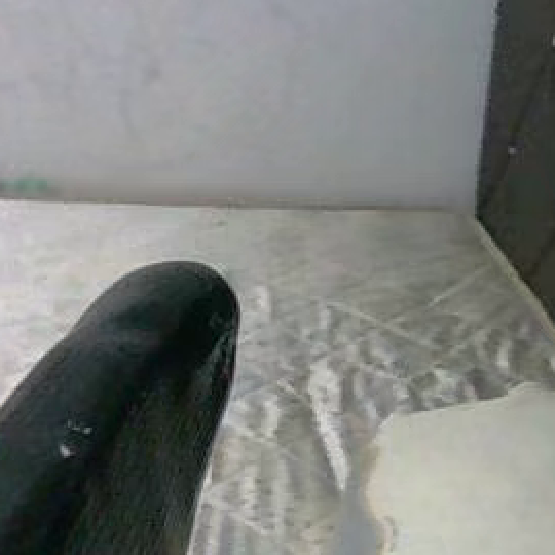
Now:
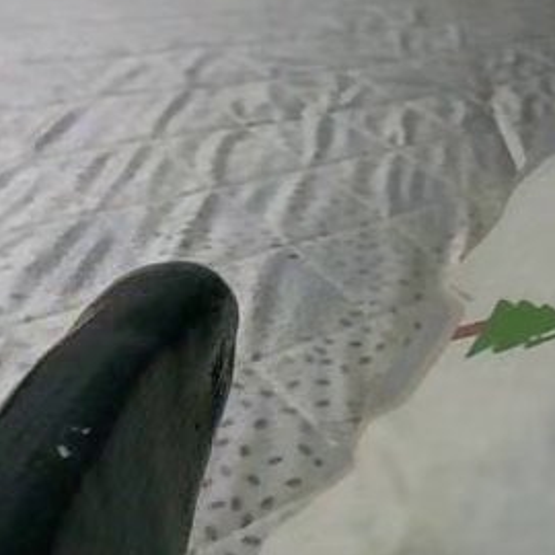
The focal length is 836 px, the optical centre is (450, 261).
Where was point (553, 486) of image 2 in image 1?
out of view
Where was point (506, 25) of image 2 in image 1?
[320, 275]
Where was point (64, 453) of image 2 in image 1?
on the gripper
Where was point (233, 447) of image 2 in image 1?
out of view
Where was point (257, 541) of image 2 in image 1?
out of view
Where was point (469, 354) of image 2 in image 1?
out of view
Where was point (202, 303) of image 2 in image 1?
on the gripper
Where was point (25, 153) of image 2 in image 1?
out of view
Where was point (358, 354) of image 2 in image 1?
out of view
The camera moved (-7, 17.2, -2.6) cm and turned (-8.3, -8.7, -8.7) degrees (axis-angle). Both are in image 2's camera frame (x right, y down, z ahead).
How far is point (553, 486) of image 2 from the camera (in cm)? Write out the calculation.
Same point in image 1: out of view, so can't triangulate
Depth ≈ 29.6 cm
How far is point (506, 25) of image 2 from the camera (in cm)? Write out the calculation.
Same point in image 1: (320, 275)
Lens distortion: small
Without the rotation = (320, 275) rotated by (8.3, 8.7, 8.7) degrees = (456, 144)
Disparity in y = 144 - 25 = 119 px
Pixels from centre = 144 - 261 = -117 px
Depth = (focal length · move down - pixels from centre · move ahead) / disparity = (836 · 17.2 - (-117) · (-2.6)) / 119 = (14379.2 - 304.2) / 119 = 14075 / 119 = 118.3 cm
